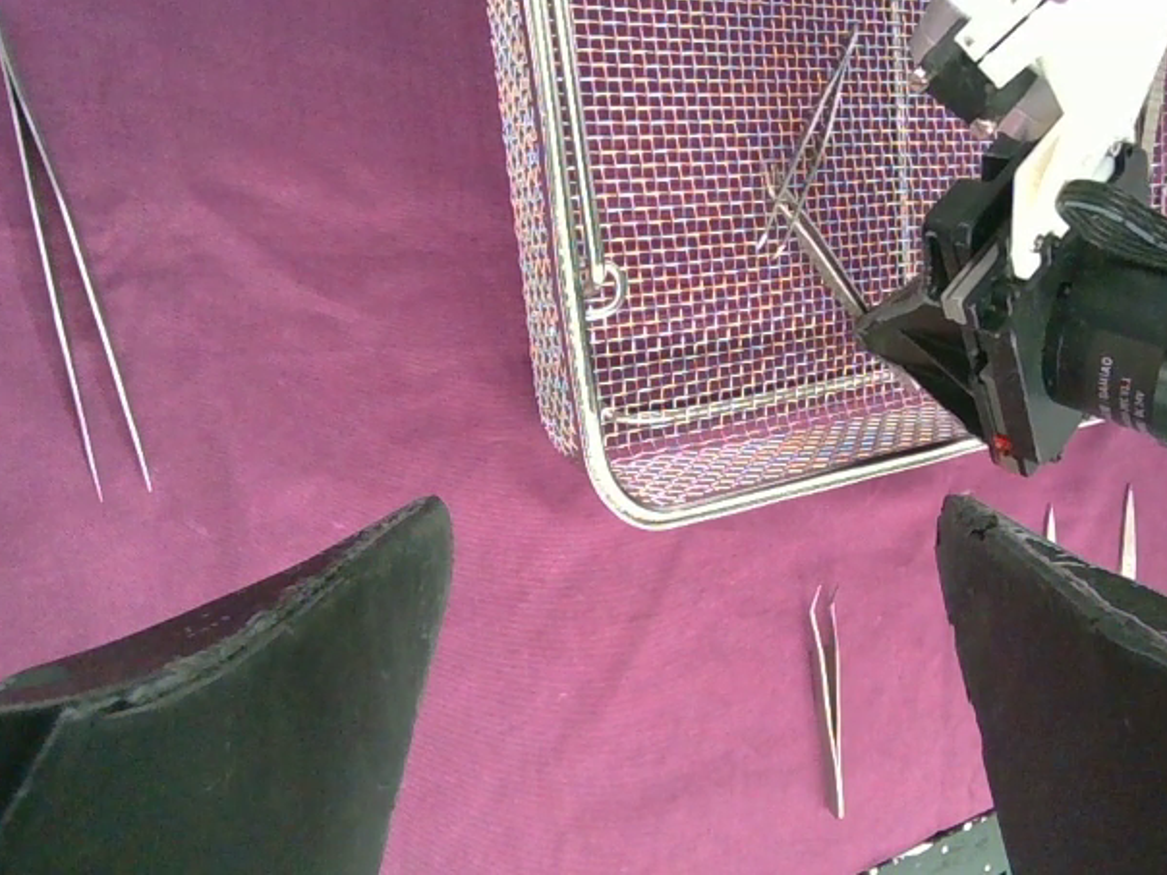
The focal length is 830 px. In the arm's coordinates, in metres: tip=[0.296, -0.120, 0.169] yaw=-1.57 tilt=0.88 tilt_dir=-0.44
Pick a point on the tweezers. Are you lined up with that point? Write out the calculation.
Tweezers: pixel (29, 136)
Where the gripper would land if lowered vertically: (489, 423)
Gap right in the image ≈ -0.121 m
Gap up in the image ≈ 0.085 m
Image right, in the arm's axes = (cos(yaw), sin(yaw)) = (cos(-1.57), sin(-1.57)) = (0.001, -1.000)
Image up, in the arm's axes = (-sin(yaw), cos(yaw)) = (1.000, 0.001)
Move = gap right × image right + gap up × image up = -0.121 × (0.001, -1.000) + 0.085 × (1.000, 0.001) = (0.085, 0.121) m
Target = tip + move = (0.296, -0.120) + (0.085, 0.121) = (0.381, 0.001) m
Distance to move = √(0.085² + 0.121²) = 0.148 m
Lined up (within 0.02 m)? 0.148 ≥ 0.02, so no
